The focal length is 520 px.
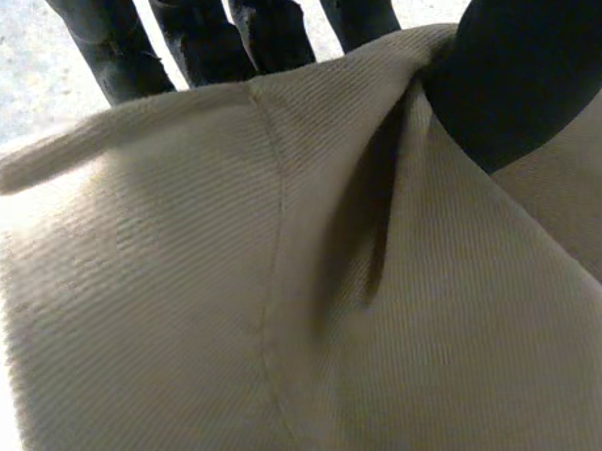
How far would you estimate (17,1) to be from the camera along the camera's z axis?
2.803 ft

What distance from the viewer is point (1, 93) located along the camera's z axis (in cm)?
82.7

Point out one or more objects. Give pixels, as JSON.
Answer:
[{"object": "shorts", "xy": [236, 316]}]

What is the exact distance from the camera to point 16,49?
2.750ft

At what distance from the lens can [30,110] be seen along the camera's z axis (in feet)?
2.669

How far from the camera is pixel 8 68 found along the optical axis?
0.834 meters

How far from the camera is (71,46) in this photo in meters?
0.828

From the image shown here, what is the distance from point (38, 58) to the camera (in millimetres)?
829

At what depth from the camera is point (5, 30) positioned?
0.848 metres
